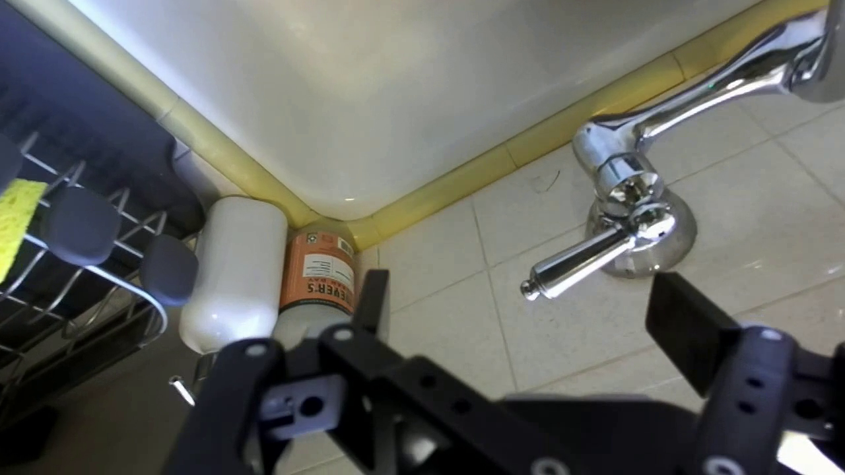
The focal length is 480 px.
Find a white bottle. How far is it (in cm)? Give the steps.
Pixel: (237, 263)
Endpoints: (199, 270), (279, 288)
Size in the image = sqrt((279 - 199)**2 + (288 - 270)**2) = 82 px
Physical size ~ 6.1 cm
Distance = focal length * physical size / size in the image = 480 * 6.1 / 82 = 35.7 cm
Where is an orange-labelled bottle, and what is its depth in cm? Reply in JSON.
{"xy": [321, 270], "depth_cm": 42.2}
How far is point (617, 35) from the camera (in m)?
0.406
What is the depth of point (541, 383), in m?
0.317
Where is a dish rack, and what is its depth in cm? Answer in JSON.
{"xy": [80, 223], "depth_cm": 28.9}
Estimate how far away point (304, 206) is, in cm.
47.6
